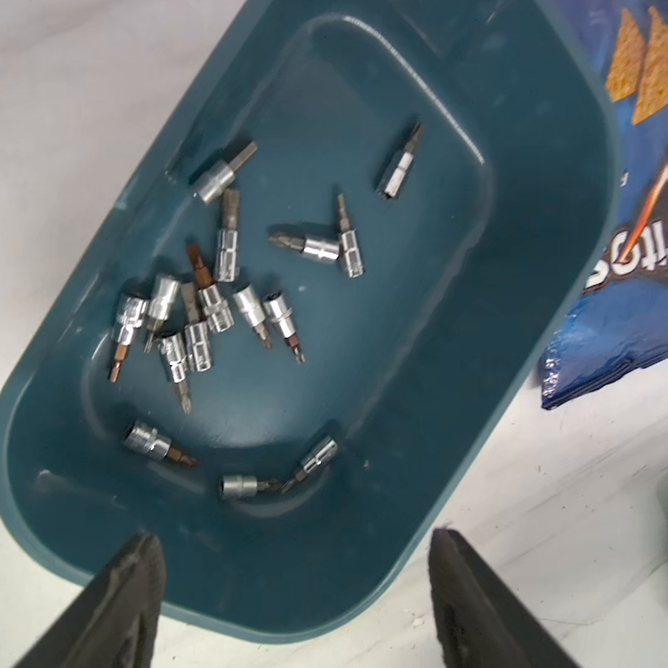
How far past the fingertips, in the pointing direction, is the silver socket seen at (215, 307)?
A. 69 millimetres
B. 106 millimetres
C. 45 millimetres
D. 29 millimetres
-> B
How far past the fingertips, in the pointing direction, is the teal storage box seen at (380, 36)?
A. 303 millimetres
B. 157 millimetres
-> B
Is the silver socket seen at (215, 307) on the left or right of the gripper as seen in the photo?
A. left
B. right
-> A
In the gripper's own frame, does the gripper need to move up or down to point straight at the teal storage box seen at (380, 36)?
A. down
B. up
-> B
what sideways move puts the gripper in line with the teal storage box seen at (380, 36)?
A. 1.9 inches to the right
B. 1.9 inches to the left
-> A
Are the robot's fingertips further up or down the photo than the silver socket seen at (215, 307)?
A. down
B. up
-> A
